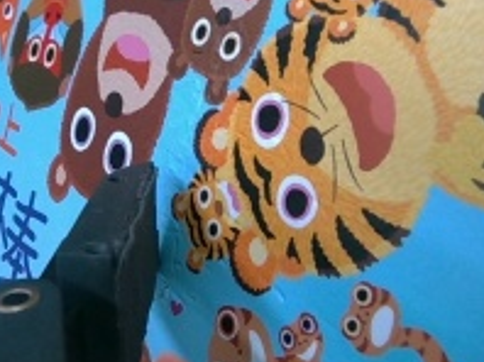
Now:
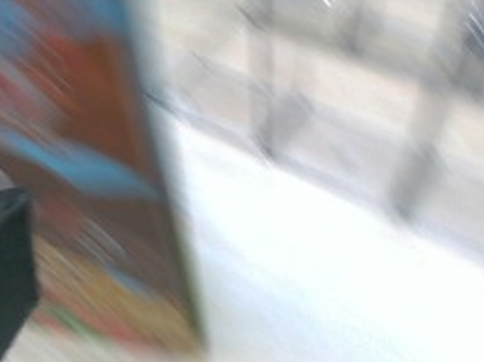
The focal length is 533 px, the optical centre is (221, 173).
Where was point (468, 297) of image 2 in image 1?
out of view
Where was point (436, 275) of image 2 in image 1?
out of view
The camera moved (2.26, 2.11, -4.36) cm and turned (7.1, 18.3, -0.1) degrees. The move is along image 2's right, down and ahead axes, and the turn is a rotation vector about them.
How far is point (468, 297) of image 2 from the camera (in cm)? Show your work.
Same point in image 1: out of view, so can't triangulate
Depth ≈ 24.3 cm
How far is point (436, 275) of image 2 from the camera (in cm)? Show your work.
Same point in image 1: out of view, so can't triangulate
Depth ≈ 25.1 cm
